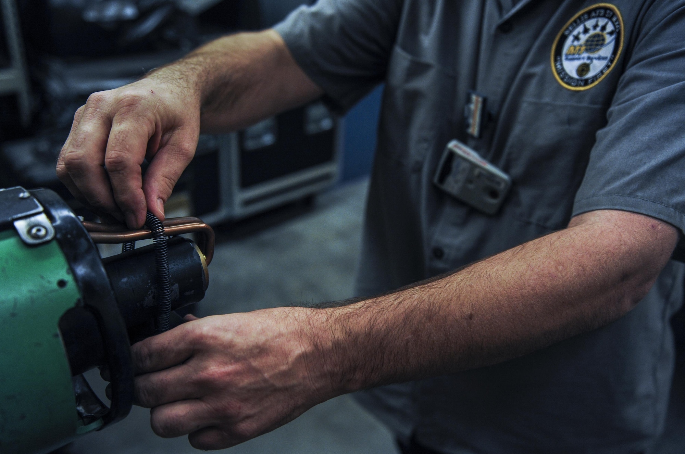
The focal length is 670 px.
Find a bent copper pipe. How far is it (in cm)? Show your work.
Pixel: (144, 233)
Endpoints: (85, 229), (213, 235)
Span in the image = sqrt((213 - 85)^2 + (235 - 229)^2) = 128 px
Actual span ≈ 11.0 cm
Distance = focal length * actual span / span in the image = 670 * 11.0 / 128 = 57.6 cm
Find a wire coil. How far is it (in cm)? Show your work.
Pixel: (160, 272)
Endpoints: (153, 214), (165, 329)
Span in the image = sqrt((165 - 153)^2 + (329 - 214)^2) = 116 px
Actual span ≈ 9.5 cm
Distance = focal length * actual span / span in the image = 670 * 9.5 / 116 = 54.9 cm
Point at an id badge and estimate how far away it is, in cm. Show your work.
Pixel: (471, 178)
Endpoints: (441, 156), (502, 201)
Span in the image = sqrt((502 - 441)^2 + (201 - 156)^2) = 76 px
Actual span ≈ 8.2 cm
Distance = focal length * actual span / span in the image = 670 * 8.2 / 76 = 72.3 cm
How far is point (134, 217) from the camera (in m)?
0.581
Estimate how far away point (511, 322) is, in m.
0.556
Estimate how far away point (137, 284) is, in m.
0.542
